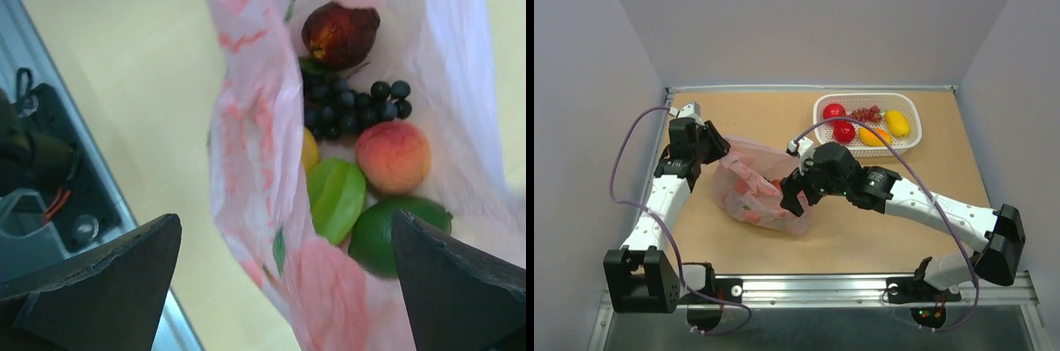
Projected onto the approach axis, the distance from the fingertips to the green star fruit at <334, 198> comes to 11 cm.
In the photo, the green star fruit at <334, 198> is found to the right of the gripper.
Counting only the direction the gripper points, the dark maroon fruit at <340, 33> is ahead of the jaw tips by 23 cm.
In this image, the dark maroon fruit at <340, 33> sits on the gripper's right.
